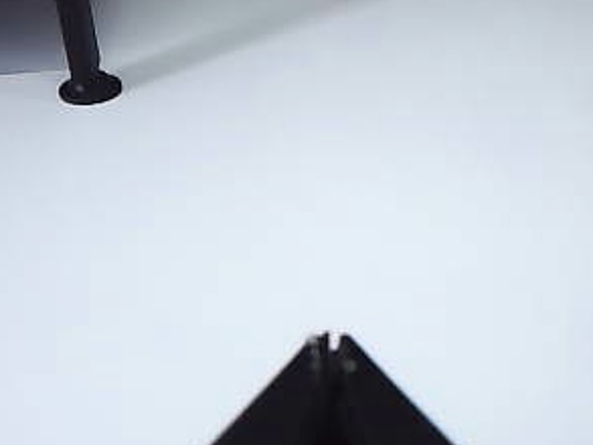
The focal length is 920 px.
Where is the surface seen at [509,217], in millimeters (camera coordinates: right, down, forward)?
(78, -2, 335)

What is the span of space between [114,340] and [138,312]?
0.046 feet

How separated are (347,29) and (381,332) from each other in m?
0.231

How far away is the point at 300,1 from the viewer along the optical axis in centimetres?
50.9

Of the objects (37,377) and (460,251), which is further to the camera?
(460,251)

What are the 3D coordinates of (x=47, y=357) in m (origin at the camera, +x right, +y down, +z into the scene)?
(-0.076, 0.041, 0.287)

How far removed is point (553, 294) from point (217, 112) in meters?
0.177

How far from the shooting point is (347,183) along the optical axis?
358mm

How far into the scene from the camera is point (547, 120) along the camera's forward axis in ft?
1.286

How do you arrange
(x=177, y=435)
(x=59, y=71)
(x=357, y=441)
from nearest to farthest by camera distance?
(x=357, y=441) → (x=177, y=435) → (x=59, y=71)

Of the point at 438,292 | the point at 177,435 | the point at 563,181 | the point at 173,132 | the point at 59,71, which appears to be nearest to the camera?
the point at 177,435

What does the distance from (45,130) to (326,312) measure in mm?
171

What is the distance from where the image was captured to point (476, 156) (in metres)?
0.370

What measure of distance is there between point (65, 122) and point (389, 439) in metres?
0.334

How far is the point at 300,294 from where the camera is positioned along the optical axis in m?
0.306

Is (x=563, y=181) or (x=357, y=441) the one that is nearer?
(x=357, y=441)

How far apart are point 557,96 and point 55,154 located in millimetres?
221

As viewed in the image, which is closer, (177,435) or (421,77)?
(177,435)

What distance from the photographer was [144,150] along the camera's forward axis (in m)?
0.385

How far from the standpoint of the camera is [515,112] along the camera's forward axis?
0.398 metres

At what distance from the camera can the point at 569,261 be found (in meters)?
0.312

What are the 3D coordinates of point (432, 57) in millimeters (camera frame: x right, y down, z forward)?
(66, -81, 445)

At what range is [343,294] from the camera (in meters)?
0.305
